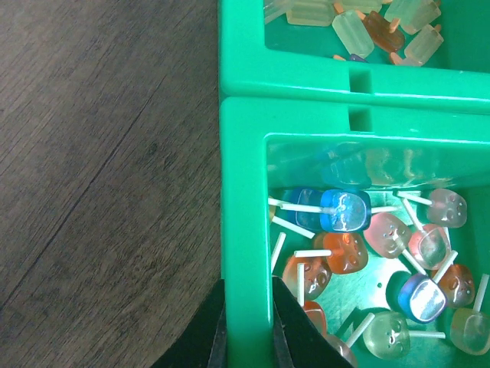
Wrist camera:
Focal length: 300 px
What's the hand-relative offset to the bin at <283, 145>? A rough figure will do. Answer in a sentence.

Seen from the gripper's frame, the fingertips reach the bin at <283, 145> by moving 8 millimetres right, 49 millimetres up and 1 millimetre forward.

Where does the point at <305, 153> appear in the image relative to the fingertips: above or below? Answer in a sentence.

In the image, the point at <305, 153> is above the fingertips.

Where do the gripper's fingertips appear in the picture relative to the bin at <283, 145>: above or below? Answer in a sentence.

In the picture, the gripper's fingertips are below the bin at <283, 145>.

